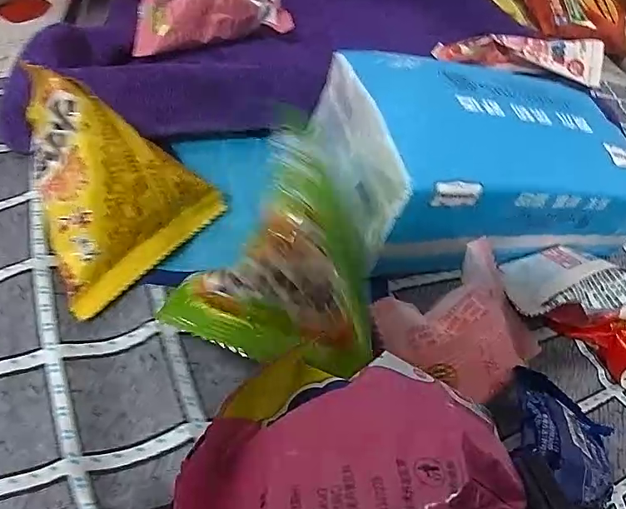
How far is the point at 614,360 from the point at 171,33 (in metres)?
0.277

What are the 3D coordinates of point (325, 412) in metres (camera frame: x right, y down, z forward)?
(0.002, 0.031, 0.096)

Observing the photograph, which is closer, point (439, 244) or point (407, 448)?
point (407, 448)

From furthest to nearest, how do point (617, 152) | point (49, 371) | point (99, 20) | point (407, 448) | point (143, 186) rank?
point (99, 20) > point (617, 152) > point (143, 186) > point (49, 371) > point (407, 448)

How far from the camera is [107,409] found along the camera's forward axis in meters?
0.144

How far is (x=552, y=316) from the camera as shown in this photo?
201 mm

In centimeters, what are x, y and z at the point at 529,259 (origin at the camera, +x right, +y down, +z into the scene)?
(9.7, 0.0, 21.7)

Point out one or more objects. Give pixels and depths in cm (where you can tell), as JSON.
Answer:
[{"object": "purple towel", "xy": [246, 57]}, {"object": "blue tissue pack", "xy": [487, 150], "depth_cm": 18.1}, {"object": "pink packet", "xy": [454, 333], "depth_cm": 16.3}, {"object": "green bag", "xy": [289, 267], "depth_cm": 14.8}, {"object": "yellow triangular bag", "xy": [104, 191], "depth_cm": 16.0}]

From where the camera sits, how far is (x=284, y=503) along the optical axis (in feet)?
0.257

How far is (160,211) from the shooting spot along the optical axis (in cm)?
18.0

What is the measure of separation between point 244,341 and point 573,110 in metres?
0.191

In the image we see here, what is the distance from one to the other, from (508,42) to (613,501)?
309 mm

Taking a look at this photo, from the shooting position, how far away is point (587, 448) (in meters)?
0.146

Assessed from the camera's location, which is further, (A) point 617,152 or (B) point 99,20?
(B) point 99,20

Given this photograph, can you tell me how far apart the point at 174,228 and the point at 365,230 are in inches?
2.82

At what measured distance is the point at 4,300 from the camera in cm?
16.0

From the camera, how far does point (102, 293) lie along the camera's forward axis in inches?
6.58

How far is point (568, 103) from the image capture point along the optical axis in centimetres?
22.9
